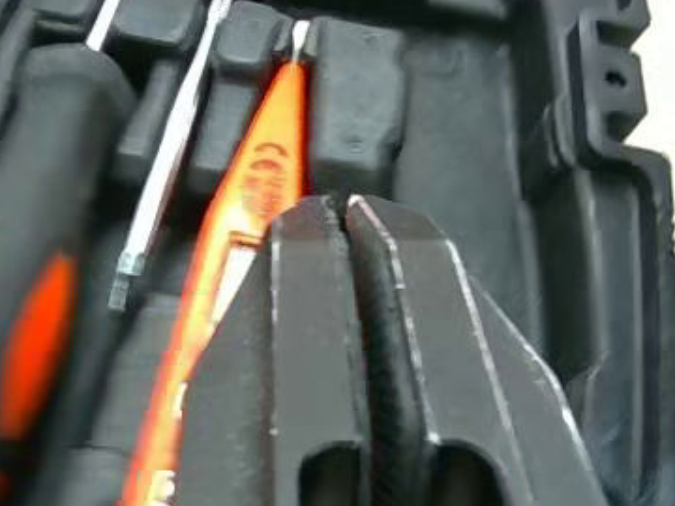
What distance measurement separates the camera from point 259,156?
0.485 ft

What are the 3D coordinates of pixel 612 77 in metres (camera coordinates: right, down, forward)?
(0.060, -0.038, 0.163)

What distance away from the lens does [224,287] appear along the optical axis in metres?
0.13

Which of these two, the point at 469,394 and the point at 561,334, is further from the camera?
the point at 561,334

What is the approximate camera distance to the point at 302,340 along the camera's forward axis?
0.210 feet

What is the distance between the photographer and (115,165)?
0.15m

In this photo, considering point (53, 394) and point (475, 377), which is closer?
point (475, 377)

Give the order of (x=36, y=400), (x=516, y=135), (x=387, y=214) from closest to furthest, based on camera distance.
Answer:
1. (x=387, y=214)
2. (x=36, y=400)
3. (x=516, y=135)

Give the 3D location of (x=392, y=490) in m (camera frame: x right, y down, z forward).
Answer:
(0.005, 0.020, 0.063)

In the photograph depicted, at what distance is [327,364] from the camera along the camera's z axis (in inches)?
2.44

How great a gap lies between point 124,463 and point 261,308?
5.8cm

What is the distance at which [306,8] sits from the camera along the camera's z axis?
0.623ft

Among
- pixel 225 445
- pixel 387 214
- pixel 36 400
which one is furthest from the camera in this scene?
pixel 36 400

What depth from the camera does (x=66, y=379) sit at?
126 mm

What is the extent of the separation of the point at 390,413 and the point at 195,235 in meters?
0.09

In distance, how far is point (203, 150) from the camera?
5.94 inches

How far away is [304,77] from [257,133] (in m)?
0.02

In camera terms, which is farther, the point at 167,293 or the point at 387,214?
the point at 167,293

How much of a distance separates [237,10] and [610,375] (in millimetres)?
108

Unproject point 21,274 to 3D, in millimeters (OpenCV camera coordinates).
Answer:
(-52, 4, 120)

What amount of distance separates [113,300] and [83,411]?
20 millimetres

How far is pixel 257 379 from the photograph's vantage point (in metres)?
0.06

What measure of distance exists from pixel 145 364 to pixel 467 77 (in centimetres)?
11.1
